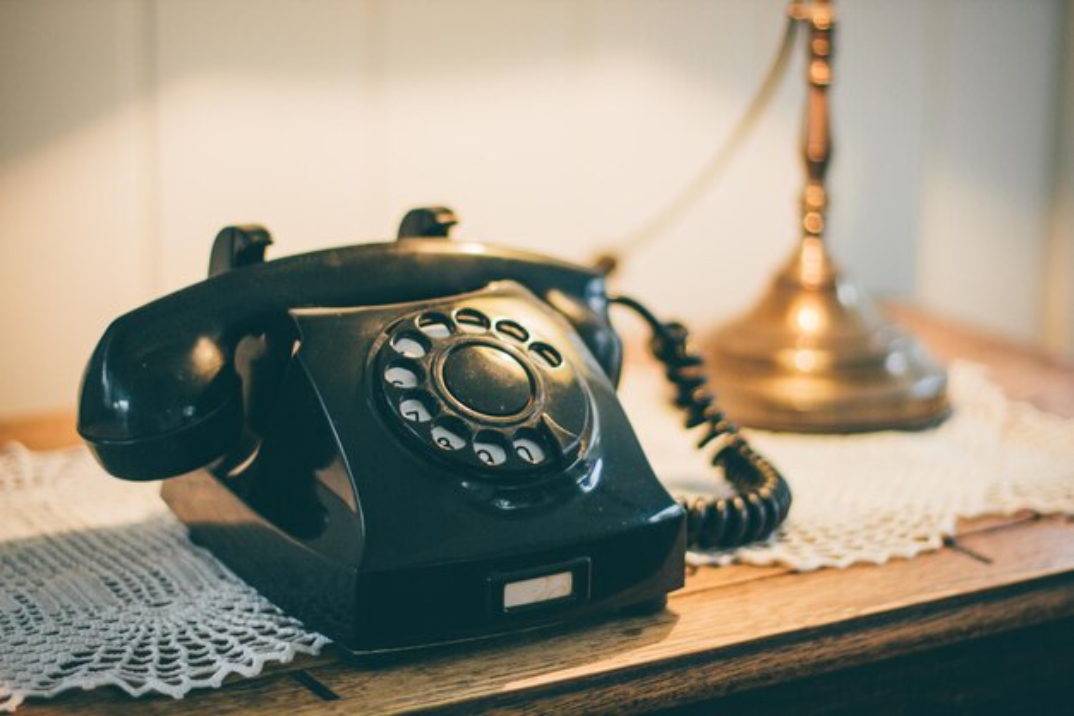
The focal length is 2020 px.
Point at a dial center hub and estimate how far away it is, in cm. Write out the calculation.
Pixel: (488, 380)
Edges: (445, 361), (529, 399)
Size in the image = sqrt((529 - 445)^2 + (399 - 361)^2) = 92 px
True size ≈ 3.6 cm
Depth = focal length * true size / size in the image = 2020 * 3.6 / 92 = 79.0 cm
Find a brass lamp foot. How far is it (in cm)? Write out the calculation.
Pixel: (822, 359)
Edges: (718, 330), (946, 394)
Size in the image = sqrt((946 - 718)^2 + (394 - 330)^2) = 237 px
True size ≈ 12.4 cm
Depth = focal length * true size / size in the image = 2020 * 12.4 / 237 = 105.7 cm
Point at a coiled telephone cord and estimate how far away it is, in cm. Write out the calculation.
Pixel: (728, 454)
Edges: (628, 297), (755, 540)
Size in the image = sqrt((755 - 628)^2 + (540 - 297)^2) = 274 px
True size ≈ 12.2 cm
Depth = focal length * true size / size in the image = 2020 * 12.2 / 274 = 89.9 cm
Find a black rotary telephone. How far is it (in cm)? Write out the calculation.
Pixel: (414, 435)
Edges: (90, 368), (784, 512)
Size in the image = sqrt((784 - 90)^2 + (512 - 368)^2) = 709 px
True size ≈ 27.5 cm
Depth = focal length * true size / size in the image = 2020 * 27.5 / 709 = 78.3 cm
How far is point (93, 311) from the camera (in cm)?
113.1
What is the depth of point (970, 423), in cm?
106.4
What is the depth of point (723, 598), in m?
0.820
